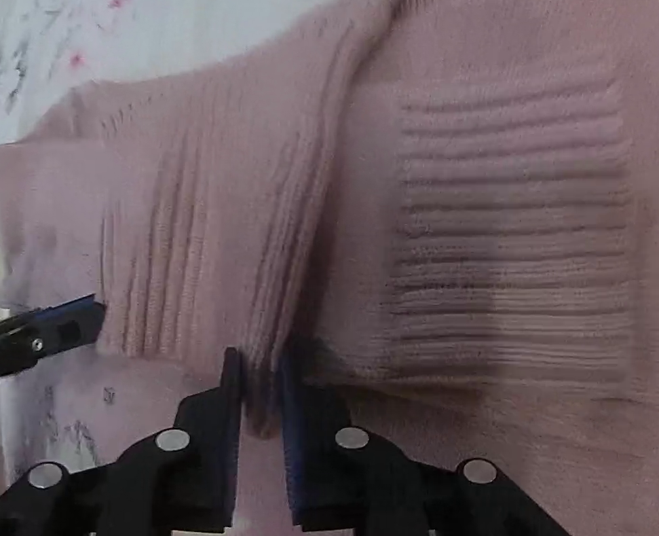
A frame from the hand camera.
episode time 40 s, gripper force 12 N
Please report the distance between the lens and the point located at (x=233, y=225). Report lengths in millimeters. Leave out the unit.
155
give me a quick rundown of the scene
A pink knit garment with ribbed sections fills most of the view, lying over a pale surface with some dark and pink marks. A black two-jaw gripper at the bottom is around a fold of the fabric, and another black gripper part reaches in from the left.
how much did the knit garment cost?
Can't tell from a photo.
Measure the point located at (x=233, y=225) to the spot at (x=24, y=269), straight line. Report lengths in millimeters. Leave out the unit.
223
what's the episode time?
The episode time is 40 s.
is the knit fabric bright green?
No, the knit fabric is a dusty pink.
